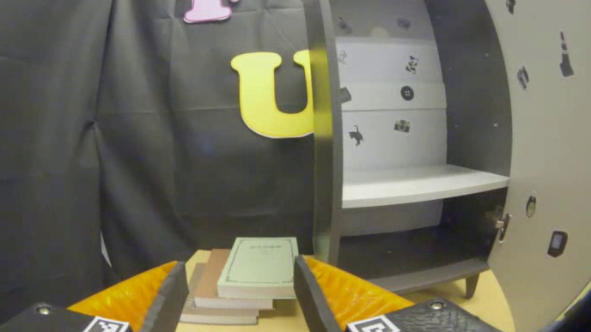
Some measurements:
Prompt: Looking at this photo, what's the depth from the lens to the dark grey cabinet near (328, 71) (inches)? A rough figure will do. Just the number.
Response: 15

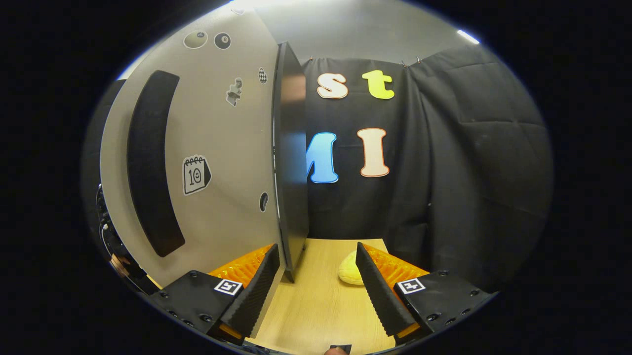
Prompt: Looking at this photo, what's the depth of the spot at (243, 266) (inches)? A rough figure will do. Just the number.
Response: 4

